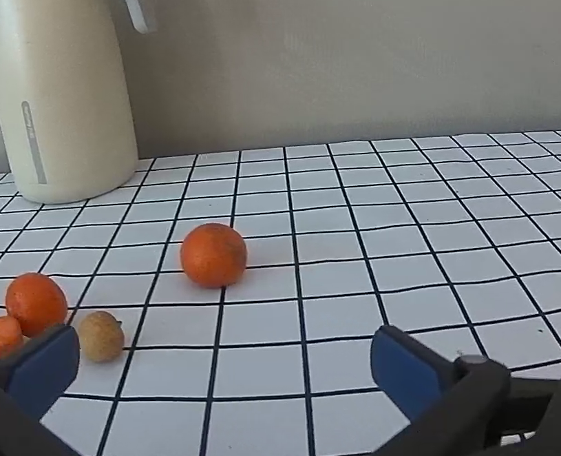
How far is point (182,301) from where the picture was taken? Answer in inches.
about 12.2 inches
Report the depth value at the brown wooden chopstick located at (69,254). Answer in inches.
not in this picture
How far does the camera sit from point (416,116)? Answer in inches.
about 22.1 inches
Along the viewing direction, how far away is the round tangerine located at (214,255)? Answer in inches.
about 12.0 inches
